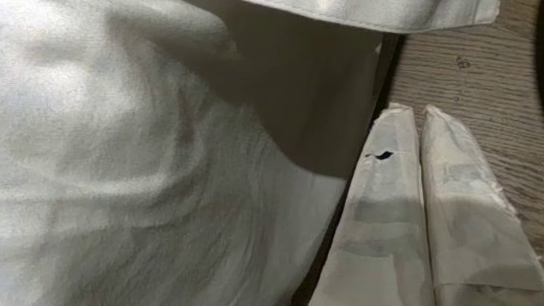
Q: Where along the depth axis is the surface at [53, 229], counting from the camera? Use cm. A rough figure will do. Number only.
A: 13
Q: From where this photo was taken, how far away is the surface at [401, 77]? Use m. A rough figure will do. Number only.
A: 0.67
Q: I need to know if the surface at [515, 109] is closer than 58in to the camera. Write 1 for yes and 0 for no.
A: 1
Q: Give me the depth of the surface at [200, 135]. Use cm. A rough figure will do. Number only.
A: 17
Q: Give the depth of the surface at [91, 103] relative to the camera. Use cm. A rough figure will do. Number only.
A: 13
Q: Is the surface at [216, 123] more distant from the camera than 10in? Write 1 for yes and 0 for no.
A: 0
